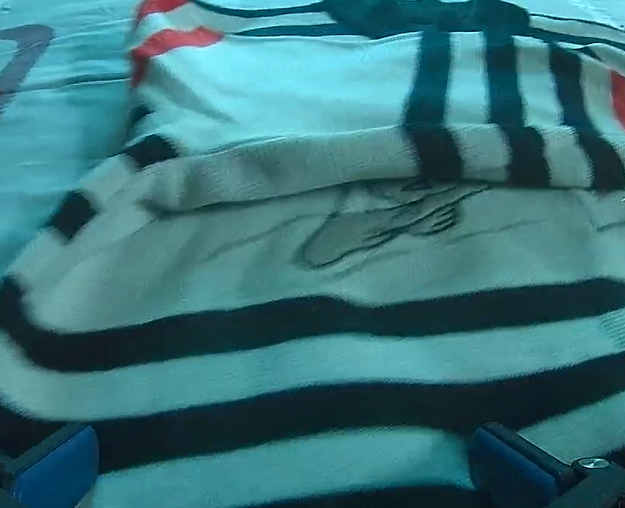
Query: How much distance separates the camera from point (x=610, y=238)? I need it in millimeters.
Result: 209 mm
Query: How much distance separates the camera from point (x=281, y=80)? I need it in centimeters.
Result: 26.9 cm
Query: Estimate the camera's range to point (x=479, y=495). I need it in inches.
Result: 5.2 in
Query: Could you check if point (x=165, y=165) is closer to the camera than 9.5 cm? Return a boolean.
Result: false
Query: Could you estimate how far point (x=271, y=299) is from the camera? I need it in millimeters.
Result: 183 mm
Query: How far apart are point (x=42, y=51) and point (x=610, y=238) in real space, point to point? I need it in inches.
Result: 15.3 in
